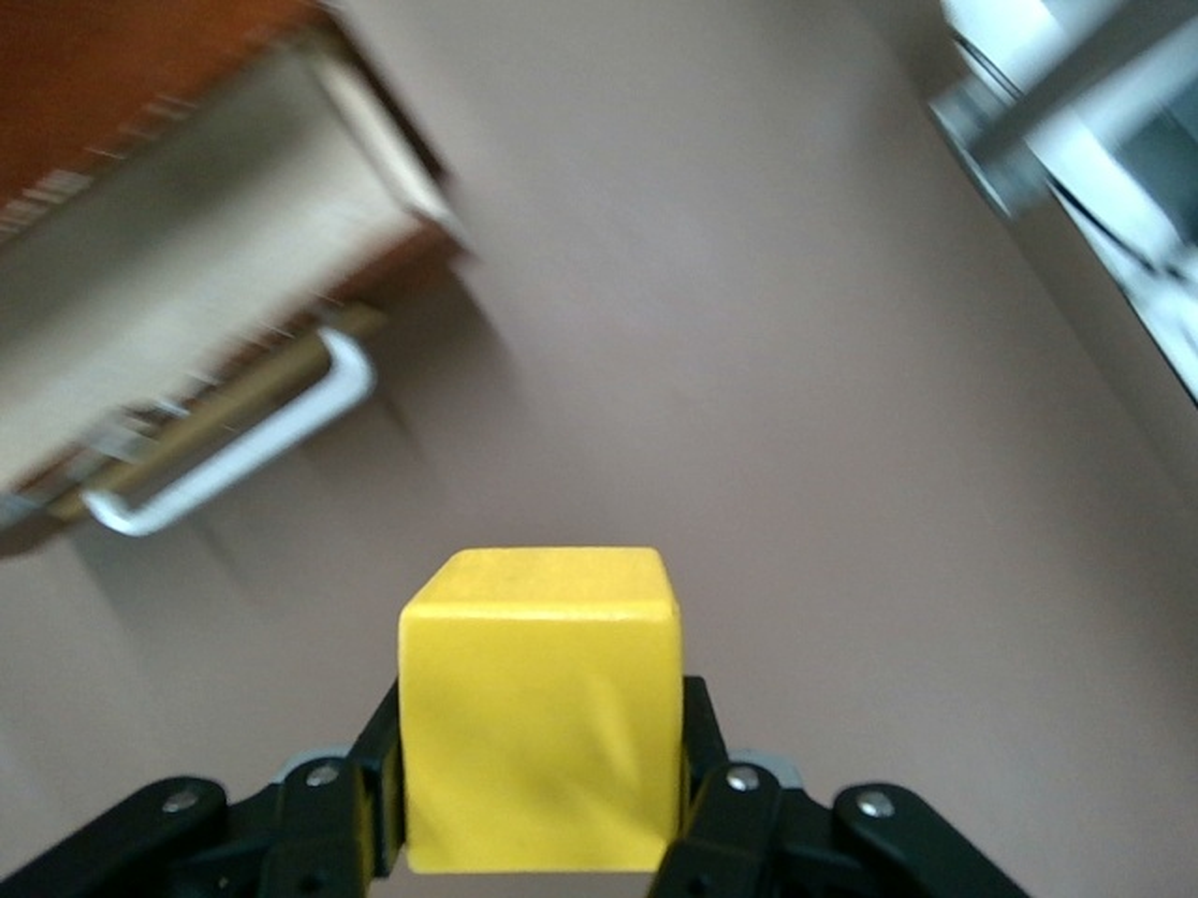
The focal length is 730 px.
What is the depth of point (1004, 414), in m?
0.513
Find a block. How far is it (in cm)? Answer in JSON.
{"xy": [538, 653], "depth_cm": 13.0}
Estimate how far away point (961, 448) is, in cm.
51.4
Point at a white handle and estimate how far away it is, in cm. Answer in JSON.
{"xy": [343, 388], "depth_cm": 40.0}
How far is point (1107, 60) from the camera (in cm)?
36.9
